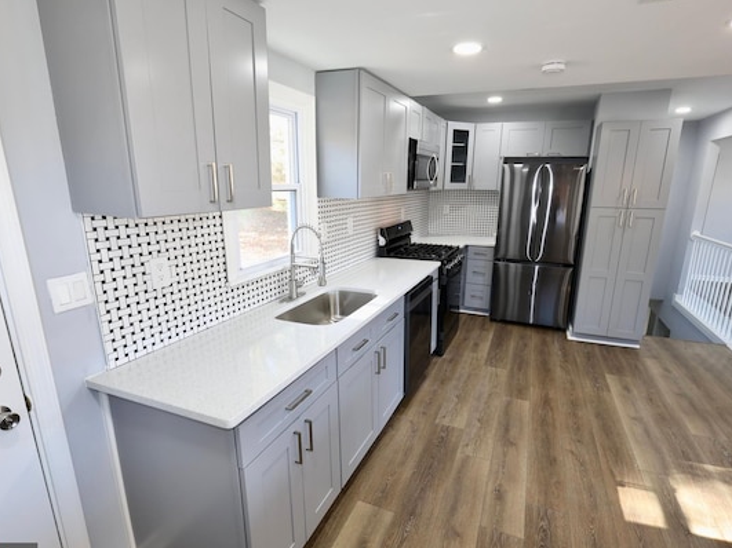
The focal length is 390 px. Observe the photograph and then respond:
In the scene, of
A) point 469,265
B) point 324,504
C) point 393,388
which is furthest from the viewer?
point 469,265

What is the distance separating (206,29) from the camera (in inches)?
53.0

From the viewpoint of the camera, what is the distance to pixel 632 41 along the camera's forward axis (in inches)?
74.2

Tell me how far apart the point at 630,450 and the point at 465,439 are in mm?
1015

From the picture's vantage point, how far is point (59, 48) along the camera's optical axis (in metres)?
1.19

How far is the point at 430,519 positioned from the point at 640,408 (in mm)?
1949

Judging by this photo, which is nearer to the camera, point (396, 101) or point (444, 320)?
point (396, 101)

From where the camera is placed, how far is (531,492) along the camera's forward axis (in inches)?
79.5

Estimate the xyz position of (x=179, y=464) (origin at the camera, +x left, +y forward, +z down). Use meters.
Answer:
(0.64, 1.35, 0.66)

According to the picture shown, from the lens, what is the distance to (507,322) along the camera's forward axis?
445 centimetres

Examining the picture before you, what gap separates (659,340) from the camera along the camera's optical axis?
3971mm

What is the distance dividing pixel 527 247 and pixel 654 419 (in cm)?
198

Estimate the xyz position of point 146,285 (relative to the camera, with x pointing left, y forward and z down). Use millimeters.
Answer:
(860, 1566, 47)

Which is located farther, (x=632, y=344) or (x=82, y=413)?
(x=632, y=344)

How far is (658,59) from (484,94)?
1939 mm

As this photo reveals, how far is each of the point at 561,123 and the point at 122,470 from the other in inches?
191

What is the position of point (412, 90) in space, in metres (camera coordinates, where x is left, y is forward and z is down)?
(-0.38, 3.06, -1.45)

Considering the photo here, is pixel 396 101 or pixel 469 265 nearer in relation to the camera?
pixel 396 101

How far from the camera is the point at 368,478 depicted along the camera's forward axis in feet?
7.02

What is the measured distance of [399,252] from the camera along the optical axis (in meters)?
3.71

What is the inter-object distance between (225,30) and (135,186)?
675mm

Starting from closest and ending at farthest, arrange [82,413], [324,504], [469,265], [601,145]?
[82,413] < [324,504] < [601,145] < [469,265]

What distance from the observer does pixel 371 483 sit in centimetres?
210
